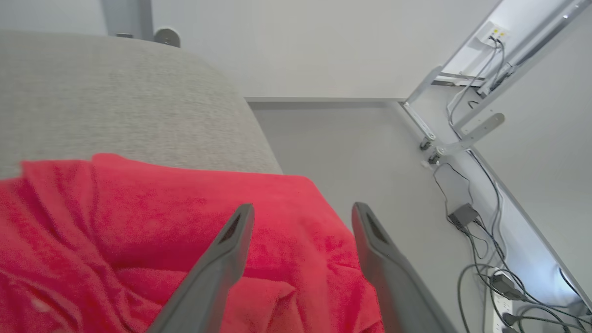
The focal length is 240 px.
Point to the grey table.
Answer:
(80,89)

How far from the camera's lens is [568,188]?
2.370 feet

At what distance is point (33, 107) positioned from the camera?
0.569 ft

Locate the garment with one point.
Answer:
(105, 227)

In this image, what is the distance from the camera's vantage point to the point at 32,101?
6.92 inches

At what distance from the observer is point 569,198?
28.66 inches

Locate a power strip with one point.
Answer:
(499, 305)
